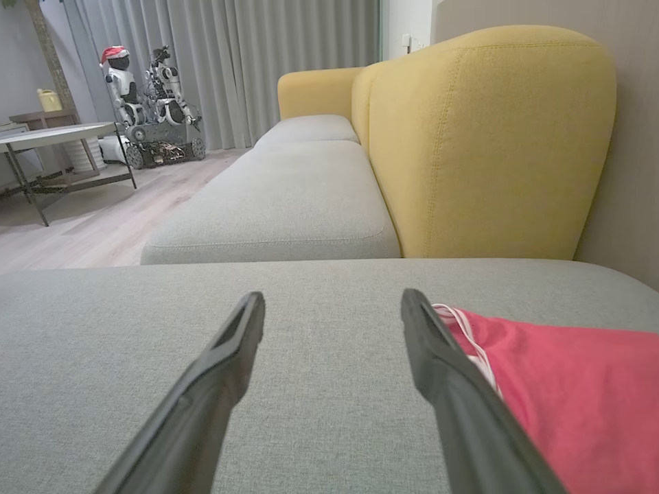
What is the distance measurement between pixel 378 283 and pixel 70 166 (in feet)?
12.28

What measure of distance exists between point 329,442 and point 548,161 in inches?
21.54

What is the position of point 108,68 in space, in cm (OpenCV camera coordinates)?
(-210.4, -169.9, 326.2)

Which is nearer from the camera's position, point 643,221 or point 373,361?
point 373,361

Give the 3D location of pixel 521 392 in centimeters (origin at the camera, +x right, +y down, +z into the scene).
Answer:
(14.1, 10.6, 23.8)

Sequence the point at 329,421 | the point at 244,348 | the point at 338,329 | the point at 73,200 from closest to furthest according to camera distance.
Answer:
the point at 244,348
the point at 329,421
the point at 338,329
the point at 73,200

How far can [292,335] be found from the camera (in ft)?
1.12

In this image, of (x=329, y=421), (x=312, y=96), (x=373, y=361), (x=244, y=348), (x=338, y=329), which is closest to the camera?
(x=244, y=348)

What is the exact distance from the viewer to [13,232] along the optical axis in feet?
6.02

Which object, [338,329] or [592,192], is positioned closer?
[338,329]

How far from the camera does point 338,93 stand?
2.76m

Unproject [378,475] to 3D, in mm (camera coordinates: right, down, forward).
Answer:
(34, 157, 218)

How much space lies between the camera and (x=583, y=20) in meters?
0.65

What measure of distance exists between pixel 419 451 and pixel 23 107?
3.85 m

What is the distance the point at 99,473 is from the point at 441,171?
57.9 centimetres

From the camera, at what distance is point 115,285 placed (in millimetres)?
479

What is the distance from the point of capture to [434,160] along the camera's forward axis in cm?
58.2

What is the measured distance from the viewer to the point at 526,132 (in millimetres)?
535

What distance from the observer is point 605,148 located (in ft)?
1.80

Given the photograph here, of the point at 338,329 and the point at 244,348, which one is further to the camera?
the point at 338,329

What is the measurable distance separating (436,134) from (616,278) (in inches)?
13.26

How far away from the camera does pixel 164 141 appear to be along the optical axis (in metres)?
3.25

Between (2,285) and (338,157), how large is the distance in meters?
0.98
